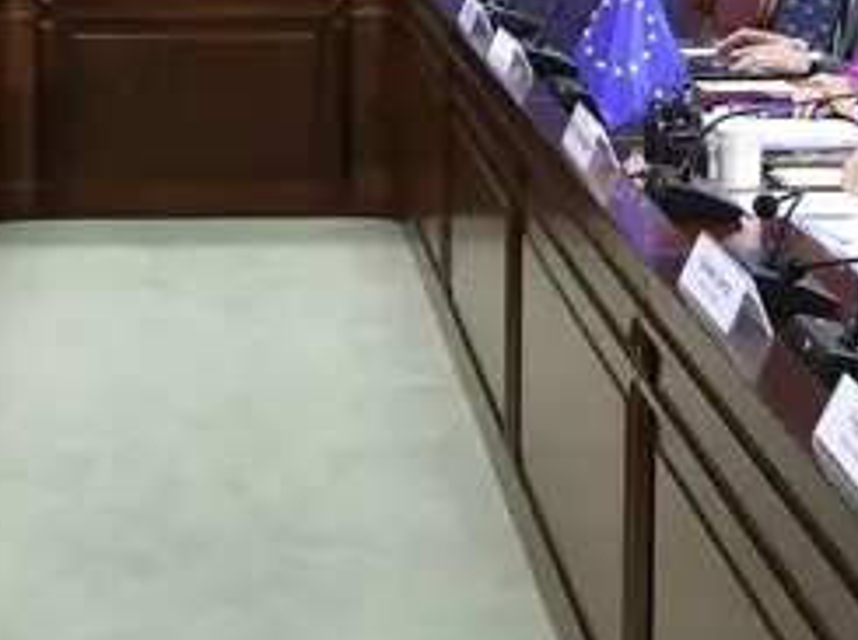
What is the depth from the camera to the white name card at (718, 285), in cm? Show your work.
Opposite edges: (689, 251), (771, 335)
Real size parallel to the image plane ≈ 12.2 cm
Size in pixels = √((771 − 689)² + (335 − 251)²) = 117 px
Focal length ≈ 2420 px
Distance from the camera = focal length × real size / size in pixels = 2420 × 12.2 / 117 = 252.3 cm
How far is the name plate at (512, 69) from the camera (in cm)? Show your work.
Opposite edges: (490, 38), (530, 91)
Real size parallel to the image plane ≈ 12.4 cm
Size in pixels = √((530 − 490)² + (91 − 38)²) = 66 px
Distance from the camera = focal length × real size / size in pixels = 2420 × 12.4 / 66 = 454.7 cm
